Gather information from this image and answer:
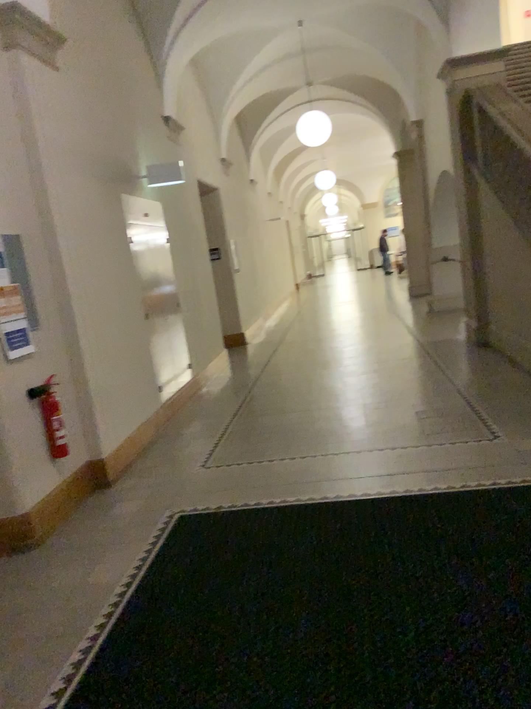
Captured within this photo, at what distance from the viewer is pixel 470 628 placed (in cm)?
215

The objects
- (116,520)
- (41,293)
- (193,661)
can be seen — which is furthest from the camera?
(41,293)

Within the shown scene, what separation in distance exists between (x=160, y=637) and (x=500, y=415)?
3.05 meters

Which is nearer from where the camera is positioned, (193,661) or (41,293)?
(193,661)

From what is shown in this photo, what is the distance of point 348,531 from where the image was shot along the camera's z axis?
3010 mm

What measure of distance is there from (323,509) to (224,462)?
3.88 ft

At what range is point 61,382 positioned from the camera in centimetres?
402

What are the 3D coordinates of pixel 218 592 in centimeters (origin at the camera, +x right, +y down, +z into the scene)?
(-21, 110, 263)

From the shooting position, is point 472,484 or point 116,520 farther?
point 116,520

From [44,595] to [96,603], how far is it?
34cm

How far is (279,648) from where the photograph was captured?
2.20m

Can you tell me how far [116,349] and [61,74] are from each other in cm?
210

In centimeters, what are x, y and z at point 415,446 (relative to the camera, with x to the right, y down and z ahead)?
(104, 69, 407)

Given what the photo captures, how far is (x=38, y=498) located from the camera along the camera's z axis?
3.61m

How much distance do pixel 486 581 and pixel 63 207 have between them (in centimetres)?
354

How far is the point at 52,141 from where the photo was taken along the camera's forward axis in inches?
163

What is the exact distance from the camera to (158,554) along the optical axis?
3.06 m

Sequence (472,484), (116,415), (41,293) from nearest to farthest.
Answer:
1. (472,484)
2. (41,293)
3. (116,415)

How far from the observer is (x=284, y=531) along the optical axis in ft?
10.2

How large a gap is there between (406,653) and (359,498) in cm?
133

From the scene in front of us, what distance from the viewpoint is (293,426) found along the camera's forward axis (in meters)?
4.91

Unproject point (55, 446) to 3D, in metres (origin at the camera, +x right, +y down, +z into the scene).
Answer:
(-1.32, 0.63, 3.71)
